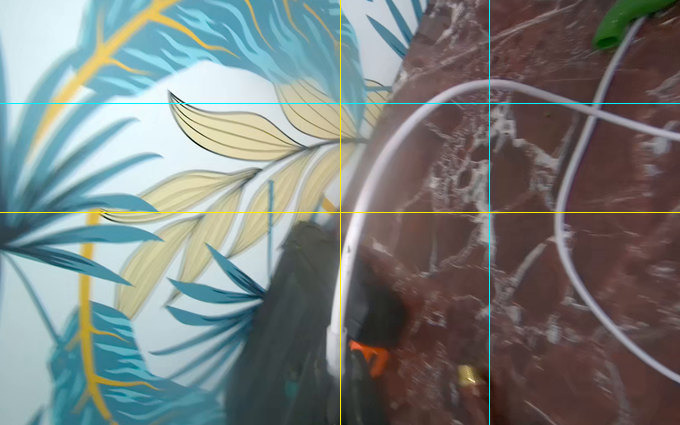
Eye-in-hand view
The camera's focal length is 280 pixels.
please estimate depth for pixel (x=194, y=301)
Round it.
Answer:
0.52 m
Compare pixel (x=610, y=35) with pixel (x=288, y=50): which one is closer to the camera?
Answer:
pixel (x=610, y=35)
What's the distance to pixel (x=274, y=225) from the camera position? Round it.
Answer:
0.55 m
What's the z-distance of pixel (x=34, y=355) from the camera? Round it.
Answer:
0.44 m
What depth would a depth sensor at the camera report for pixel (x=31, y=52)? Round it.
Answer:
0.35 m
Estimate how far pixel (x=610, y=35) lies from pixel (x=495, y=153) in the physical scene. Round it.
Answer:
0.13 m
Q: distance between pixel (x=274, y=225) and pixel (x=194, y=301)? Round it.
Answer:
0.19 m
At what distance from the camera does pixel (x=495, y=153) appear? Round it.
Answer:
0.32 m
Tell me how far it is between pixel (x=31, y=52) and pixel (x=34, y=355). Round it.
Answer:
0.42 m
